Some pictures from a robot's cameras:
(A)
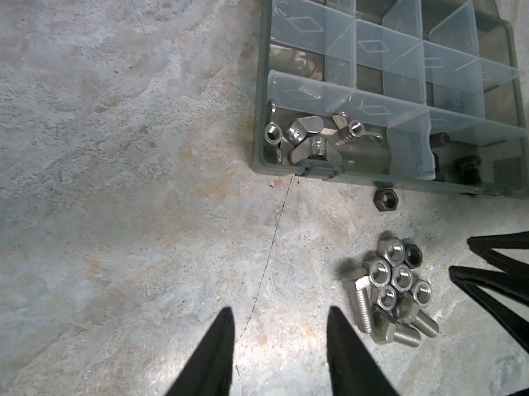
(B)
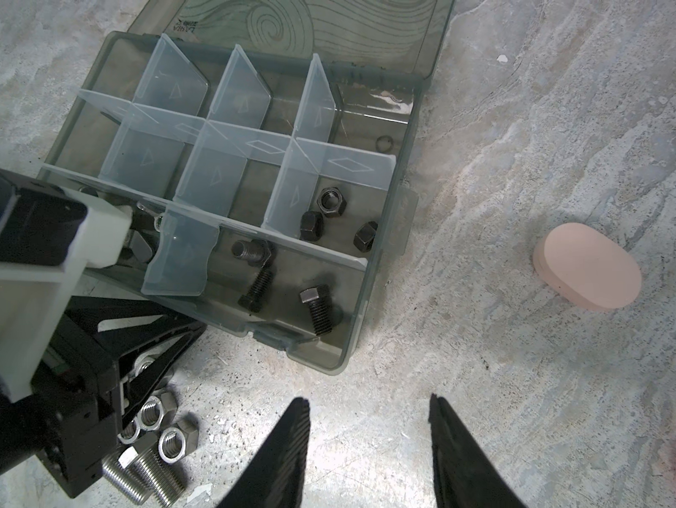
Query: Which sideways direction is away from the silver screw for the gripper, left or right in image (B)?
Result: right
